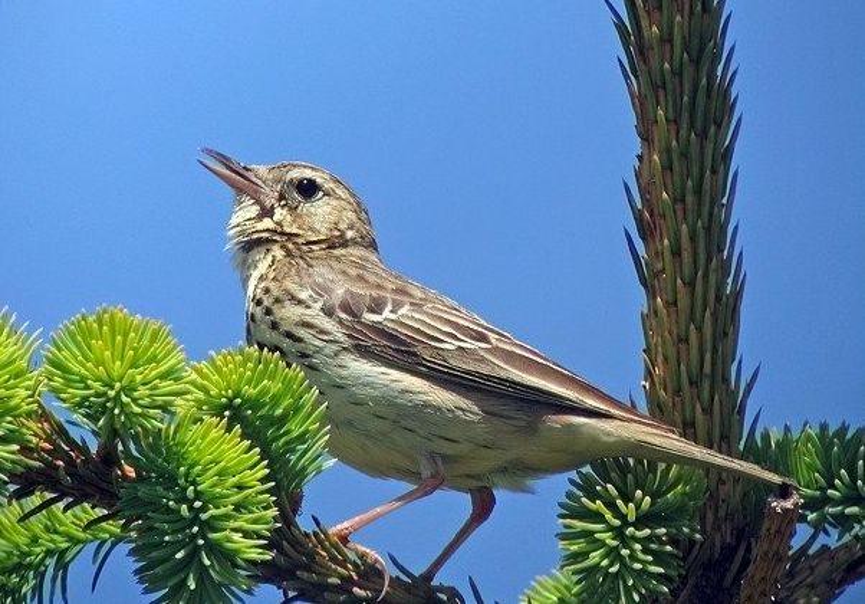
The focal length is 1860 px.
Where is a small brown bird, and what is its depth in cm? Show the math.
Location: (417, 357)
Edges: (201, 163), (783, 482)
Size in the image = sqrt((783 - 201)**2 + (482 - 163)**2) = 664 px
Actual size ~ 14.3 cm
Depth = focal length * actual size / size in the image = 1860 * 14.3 / 664 = 40.1 cm
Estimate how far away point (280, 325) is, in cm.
41.0
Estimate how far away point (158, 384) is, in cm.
28.8
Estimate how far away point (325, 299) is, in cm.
41.8
